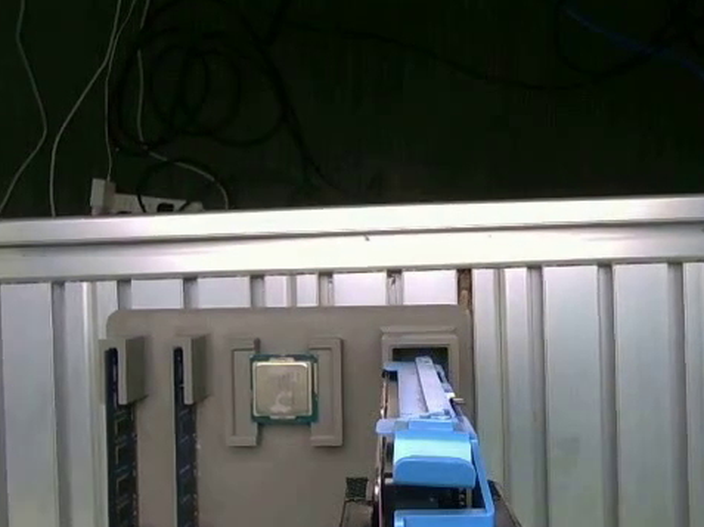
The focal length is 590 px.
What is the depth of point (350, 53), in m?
1.17
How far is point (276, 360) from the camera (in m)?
0.32
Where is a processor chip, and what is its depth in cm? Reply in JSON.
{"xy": [284, 378], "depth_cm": 31.9}
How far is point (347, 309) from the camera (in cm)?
33.1
